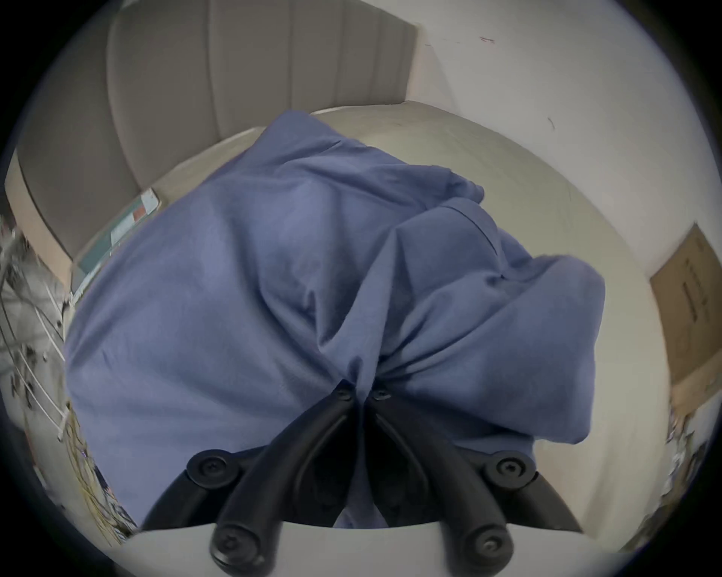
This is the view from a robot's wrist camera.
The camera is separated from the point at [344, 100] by 411 millimeters.
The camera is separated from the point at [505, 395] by 96 millimeters.
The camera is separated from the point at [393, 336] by 111 millimeters.
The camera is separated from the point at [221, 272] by 115 millimeters.
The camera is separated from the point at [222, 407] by 86 millimeters.
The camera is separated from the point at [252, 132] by 277 millimeters.
